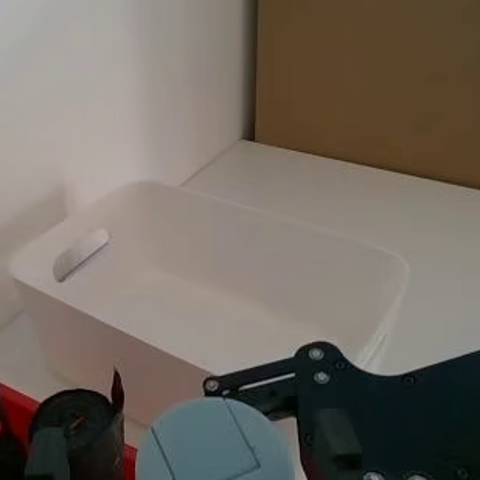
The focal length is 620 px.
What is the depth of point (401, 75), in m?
0.803
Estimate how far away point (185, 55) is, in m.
0.789
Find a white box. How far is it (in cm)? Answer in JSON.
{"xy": [171, 286], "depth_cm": 66.2}
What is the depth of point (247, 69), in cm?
94.6
